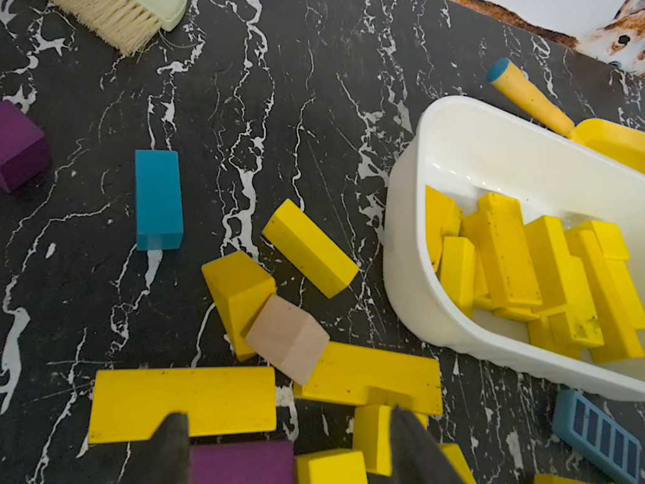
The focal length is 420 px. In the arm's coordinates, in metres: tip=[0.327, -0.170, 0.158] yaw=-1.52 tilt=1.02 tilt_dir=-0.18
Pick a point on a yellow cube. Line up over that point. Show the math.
Yellow cube: at (332, 480)
Where the gripper would land: (191, 441)
Error right in the picture ≈ 0.064 m
Error up in the picture ≈ -0.016 m
Picture right, in the arm's axes = (cos(yaw), sin(yaw)) = (cos(-1.52), sin(-1.52)) = (0.051, -0.999)
Picture up, in the arm's axes = (-sin(yaw), cos(yaw)) = (0.999, 0.051)
Move = error right × picture right + error up × picture up = 0.064 × (0.051, -0.999) + (-0.016) × (0.999, 0.051) = (-0.013, -0.065) m
Target = tip + move = (0.327, -0.170) + (-0.013, -0.065) = (0.314, -0.235) m
Distance to move = √((-0.013)² + (-0.065)²) = 0.066 m
Already lined up (within 0.02 m)? 0.066 ≥ 0.02, so no
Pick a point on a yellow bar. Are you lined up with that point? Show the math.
Yellow bar: at (228, 397)
Where the gripper would land: (191, 441)
Error right in the picture ≈ 0.015 m
Error up in the picture ≈ 0.018 m
Picture right, in the arm's axes = (cos(yaw), sin(yaw)) = (cos(-1.52), sin(-1.52)) = (0.051, -0.999)
Picture up, in the arm's axes = (-sin(yaw), cos(yaw)) = (0.999, 0.051)
Move = error right × picture right + error up × picture up = 0.015 × (0.051, -0.999) + 0.018 × (0.999, 0.051) = (0.019, -0.014) m
Target = tip + move = (0.327, -0.170) + (0.019, -0.014) = (0.346, -0.184) m
Distance to move = √(0.019² + (-0.014)²) = 0.024 m
Lined up (within 0.02 m)? 0.024 ≥ 0.02, so no
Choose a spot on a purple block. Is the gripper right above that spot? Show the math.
Purple block: at (2, 137)
Where the gripper would land: (191, 441)
Error right in the picture ≈ -0.117 m
Error up in the picture ≈ 0.130 m
Picture right, in the arm's axes = (cos(yaw), sin(yaw)) = (cos(-1.52), sin(-1.52)) = (0.051, -0.999)
Picture up, in the arm's axes = (-sin(yaw), cos(yaw)) = (0.999, 0.051)
Move = error right × picture right + error up × picture up = -0.117 × (0.051, -0.999) + 0.130 × (0.999, 0.051) = (0.124, 0.124) m
Target = tip + move = (0.327, -0.170) + (0.124, 0.124) = (0.451, -0.046) m
Distance to move = √(0.124² + 0.124²) = 0.175 m
Lined up (within 0.02 m)? 0.175 ≥ 0.02, so no
